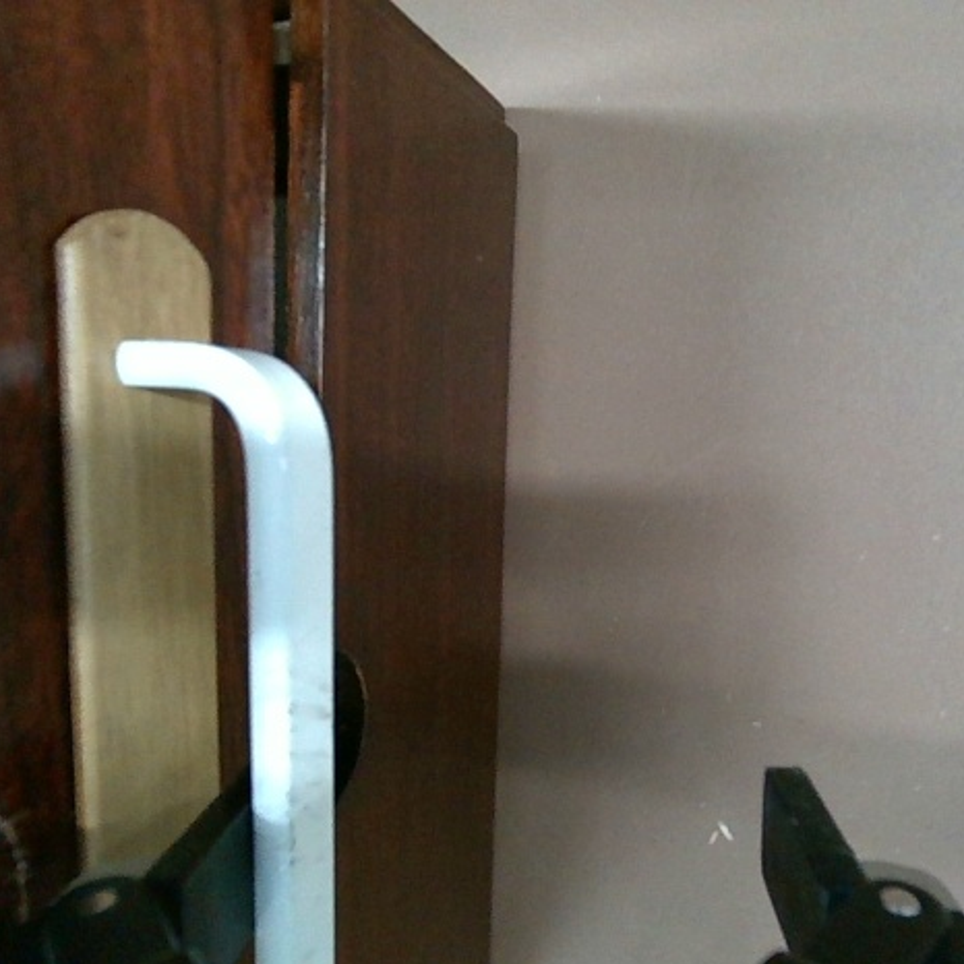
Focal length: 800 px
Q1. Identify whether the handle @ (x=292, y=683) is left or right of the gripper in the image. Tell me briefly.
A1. The lateral correction needed for the handle @ (x=292, y=683) is to the left.

